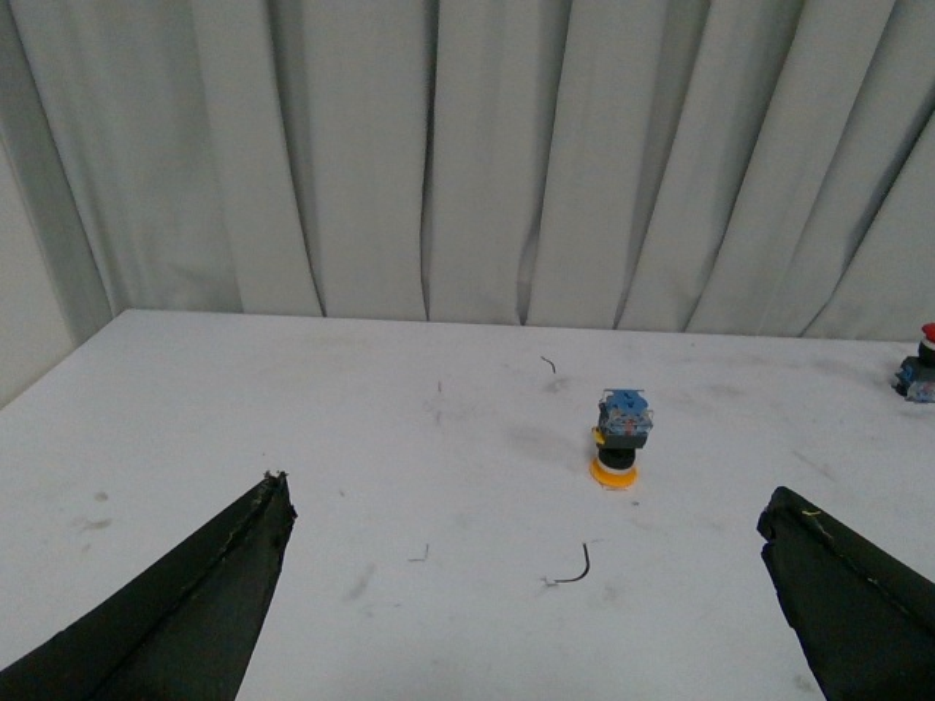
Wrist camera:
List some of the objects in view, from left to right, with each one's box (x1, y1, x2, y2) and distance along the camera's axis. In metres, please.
gray curtain: [12, 0, 935, 339]; 0.586 m
blue and orange toy: [590, 388, 653, 489]; 0.440 m
blue and orange toy: [893, 323, 935, 403]; 0.588 m

